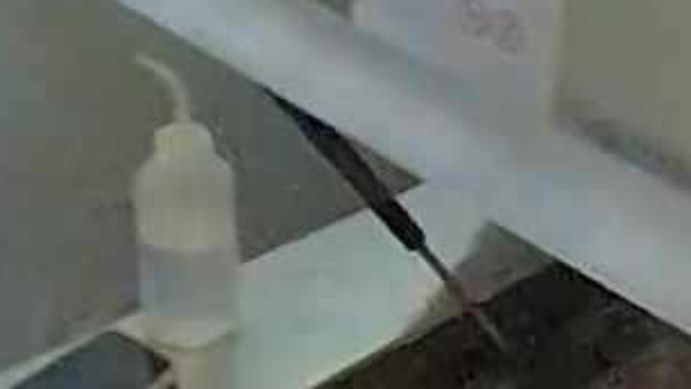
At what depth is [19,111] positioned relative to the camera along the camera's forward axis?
1.14 m

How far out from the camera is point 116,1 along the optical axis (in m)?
1.05

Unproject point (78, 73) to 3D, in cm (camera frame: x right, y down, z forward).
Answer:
(-20.2, -9.2, 109.9)

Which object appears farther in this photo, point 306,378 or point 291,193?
point 291,193

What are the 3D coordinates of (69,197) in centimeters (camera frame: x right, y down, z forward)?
(-22.1, 0.3, 115.9)

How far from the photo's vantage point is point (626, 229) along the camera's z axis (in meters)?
1.13

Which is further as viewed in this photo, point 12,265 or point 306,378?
point 12,265

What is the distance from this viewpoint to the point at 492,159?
3.731 feet

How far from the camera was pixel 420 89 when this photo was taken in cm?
111.8

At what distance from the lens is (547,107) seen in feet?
3.59

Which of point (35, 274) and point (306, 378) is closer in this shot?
point (306, 378)

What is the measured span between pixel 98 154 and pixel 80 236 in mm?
84

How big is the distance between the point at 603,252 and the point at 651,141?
10.6 cm

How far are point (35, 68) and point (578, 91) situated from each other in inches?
16.48

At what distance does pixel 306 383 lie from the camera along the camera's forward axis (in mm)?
1096

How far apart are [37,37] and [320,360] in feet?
1.08

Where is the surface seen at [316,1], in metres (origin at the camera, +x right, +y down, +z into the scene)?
(-0.022, -0.150, 1.104)

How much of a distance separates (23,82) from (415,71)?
304mm

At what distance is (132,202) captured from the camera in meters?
1.13

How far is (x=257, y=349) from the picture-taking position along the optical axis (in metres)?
1.11

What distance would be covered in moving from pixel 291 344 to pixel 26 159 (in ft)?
0.85
